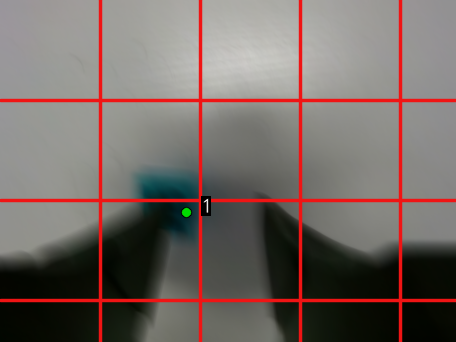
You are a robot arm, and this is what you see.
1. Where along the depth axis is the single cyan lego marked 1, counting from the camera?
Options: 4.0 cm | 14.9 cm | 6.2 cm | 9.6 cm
14.9 cm
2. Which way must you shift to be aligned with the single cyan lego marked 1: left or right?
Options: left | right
left
